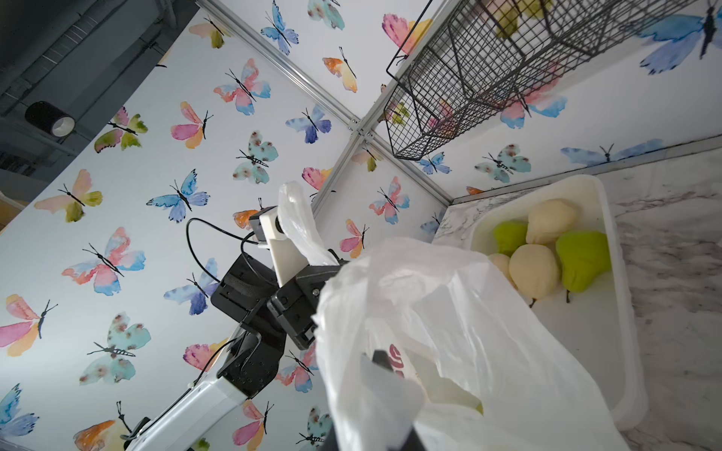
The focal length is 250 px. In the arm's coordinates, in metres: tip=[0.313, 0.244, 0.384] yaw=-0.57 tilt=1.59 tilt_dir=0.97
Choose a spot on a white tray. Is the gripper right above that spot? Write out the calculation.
White tray: at (590, 324)
Where the gripper would land: (364, 367)
Offset right in the picture ≈ 0.050 m
Offset up in the picture ≈ 0.211 m
Picture right, in the arm's axes = (cos(yaw), sin(yaw)) = (cos(-0.57), sin(-0.57)) = (0.842, -0.540)
Picture up, in the arm's axes = (-sin(yaw), cos(yaw)) = (0.540, 0.842)
Move = offset right · picture right + offset up · picture up = 0.050 · (0.842, -0.540) + 0.211 · (0.540, 0.842) = (0.156, 0.151) m
Target = tip + move = (0.313, 0.244) + (0.156, 0.151) = (0.469, 0.395) m
Length of the move = √(0.156² + 0.151²) = 0.217 m
Lined up (within 0.02 m)? 0.217 ≥ 0.02, so no
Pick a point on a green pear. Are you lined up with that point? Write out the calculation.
Green pear: at (583, 248)
Where the gripper would land: (364, 367)
Offset right in the picture ≈ 0.118 m
Offset up in the picture ≈ 0.259 m
Picture right, in the arm's axes = (cos(yaw), sin(yaw)) = (cos(-0.57), sin(-0.57)) = (0.842, -0.540)
Picture up, in the arm's axes = (-sin(yaw), cos(yaw)) = (0.540, 0.842)
Move = offset right · picture right + offset up · picture up = 0.118 · (0.842, -0.540) + 0.259 · (0.540, 0.842) = (0.239, 0.154) m
Target = tip + move = (0.313, 0.244) + (0.239, 0.154) = (0.552, 0.398) m
Length of the move = √(0.239² + 0.154²) = 0.284 m
Lined up (within 0.02 m)? 0.284 ≥ 0.02, so no
